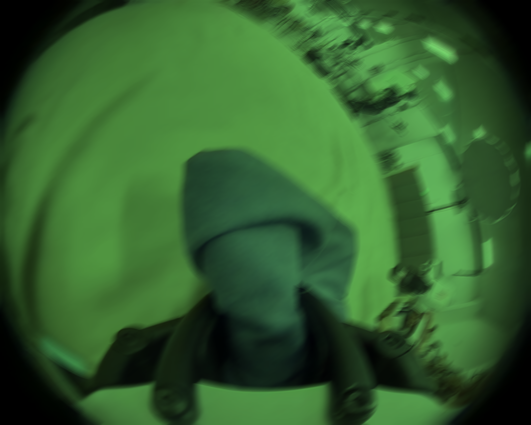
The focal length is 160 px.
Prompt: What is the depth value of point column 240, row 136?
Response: 17.1 cm

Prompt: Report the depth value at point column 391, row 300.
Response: 67.6 cm

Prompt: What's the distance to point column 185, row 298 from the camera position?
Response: 10.1 cm

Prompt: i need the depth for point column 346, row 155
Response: 42.3 cm

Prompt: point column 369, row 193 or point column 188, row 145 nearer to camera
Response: Point column 188, row 145

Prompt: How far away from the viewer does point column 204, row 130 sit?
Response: 14.1 cm

